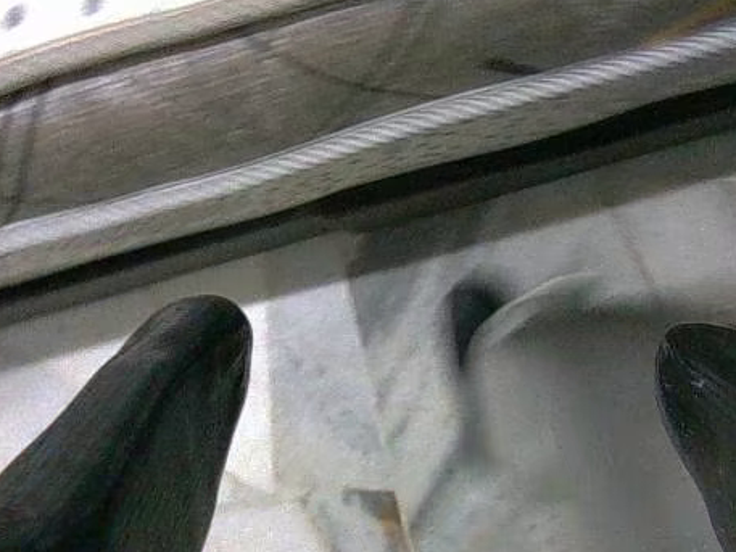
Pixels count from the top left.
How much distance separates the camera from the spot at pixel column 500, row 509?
It's about 62.6 cm away.

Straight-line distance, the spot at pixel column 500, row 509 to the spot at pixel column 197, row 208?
About 47.4 cm, straight-line.

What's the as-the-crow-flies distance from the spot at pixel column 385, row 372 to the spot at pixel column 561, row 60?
approx 45.3 cm

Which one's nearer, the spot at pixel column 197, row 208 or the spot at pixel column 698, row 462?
The spot at pixel column 698, row 462 is nearer the lens.

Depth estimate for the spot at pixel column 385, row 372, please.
It's about 64.9 cm away.

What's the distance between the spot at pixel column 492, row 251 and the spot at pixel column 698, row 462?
Estimated: 54.9 cm.

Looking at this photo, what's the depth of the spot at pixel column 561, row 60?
Roughly 23.5 cm from the viewpoint.

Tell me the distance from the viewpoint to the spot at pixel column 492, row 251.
Approximately 63.0 cm.

